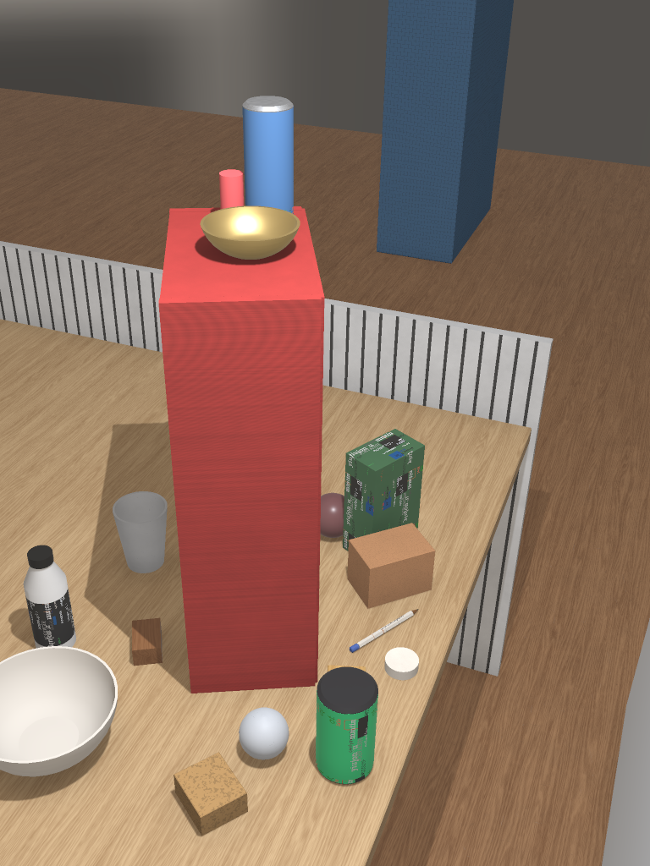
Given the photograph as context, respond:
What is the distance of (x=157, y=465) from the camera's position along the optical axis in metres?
1.59

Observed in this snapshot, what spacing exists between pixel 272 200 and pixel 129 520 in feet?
1.80

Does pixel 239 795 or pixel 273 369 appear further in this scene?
pixel 239 795

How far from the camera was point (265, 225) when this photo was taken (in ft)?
3.39

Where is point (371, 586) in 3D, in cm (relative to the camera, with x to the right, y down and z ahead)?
(6.2, 20.5, 128.9)

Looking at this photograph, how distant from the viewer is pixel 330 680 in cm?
103.9

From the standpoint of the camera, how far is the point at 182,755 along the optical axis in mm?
1101

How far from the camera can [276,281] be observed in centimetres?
94.7

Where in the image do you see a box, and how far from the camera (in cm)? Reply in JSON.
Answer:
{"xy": [382, 485], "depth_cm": 131.7}

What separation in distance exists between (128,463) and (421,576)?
551mm

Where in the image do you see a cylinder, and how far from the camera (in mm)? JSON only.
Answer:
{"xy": [231, 189], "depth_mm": 1044}

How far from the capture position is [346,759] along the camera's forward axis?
1045 millimetres

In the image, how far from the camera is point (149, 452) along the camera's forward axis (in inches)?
63.81

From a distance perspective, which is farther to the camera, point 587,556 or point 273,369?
point 587,556

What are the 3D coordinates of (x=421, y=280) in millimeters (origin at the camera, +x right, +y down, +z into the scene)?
(375, -597, 3776)

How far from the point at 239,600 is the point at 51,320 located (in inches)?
42.66

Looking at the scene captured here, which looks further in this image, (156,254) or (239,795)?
(156,254)

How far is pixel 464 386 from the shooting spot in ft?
5.63

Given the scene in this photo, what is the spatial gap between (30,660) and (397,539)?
49.8 centimetres
